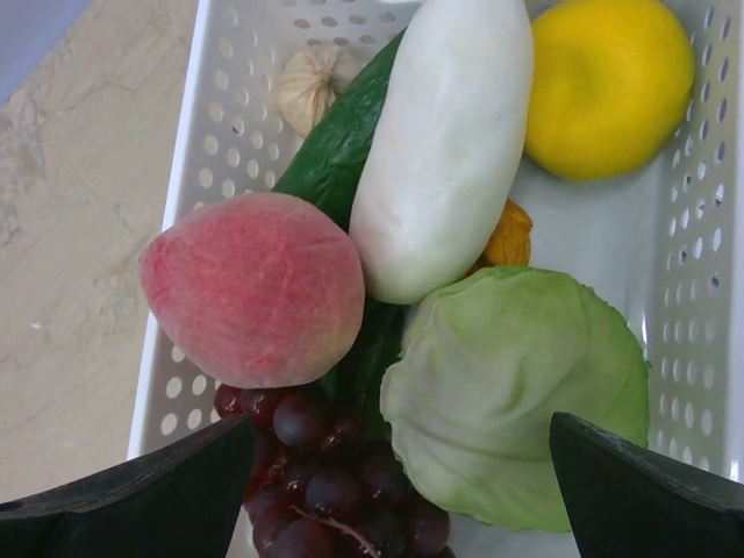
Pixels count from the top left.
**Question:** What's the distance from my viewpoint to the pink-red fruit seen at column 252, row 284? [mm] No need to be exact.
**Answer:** Estimated at 155 mm.

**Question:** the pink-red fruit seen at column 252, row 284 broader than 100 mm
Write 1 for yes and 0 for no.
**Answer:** 0

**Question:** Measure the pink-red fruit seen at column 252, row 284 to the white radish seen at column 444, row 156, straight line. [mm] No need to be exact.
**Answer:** Looks like 77 mm.

